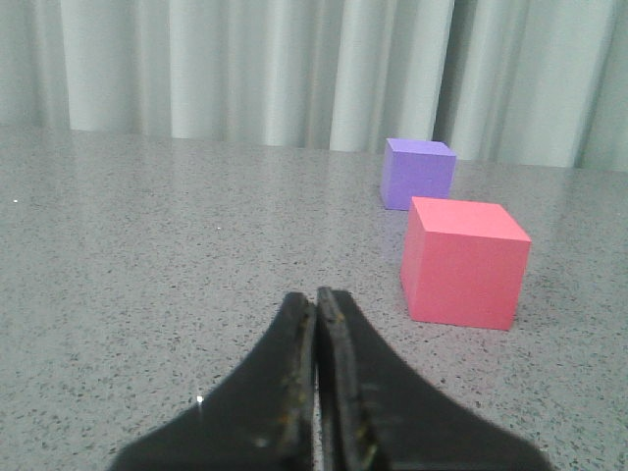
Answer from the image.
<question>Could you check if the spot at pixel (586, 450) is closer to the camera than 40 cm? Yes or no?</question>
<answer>Yes.</answer>
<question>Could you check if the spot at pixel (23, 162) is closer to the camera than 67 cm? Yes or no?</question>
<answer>Yes.</answer>
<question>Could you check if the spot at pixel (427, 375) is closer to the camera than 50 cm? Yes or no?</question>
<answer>Yes.</answer>
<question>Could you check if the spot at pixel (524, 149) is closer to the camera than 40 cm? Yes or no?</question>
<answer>No.</answer>
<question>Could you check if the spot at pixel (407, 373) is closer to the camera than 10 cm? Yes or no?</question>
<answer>Yes.</answer>
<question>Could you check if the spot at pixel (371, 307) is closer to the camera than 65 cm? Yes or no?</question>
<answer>Yes.</answer>
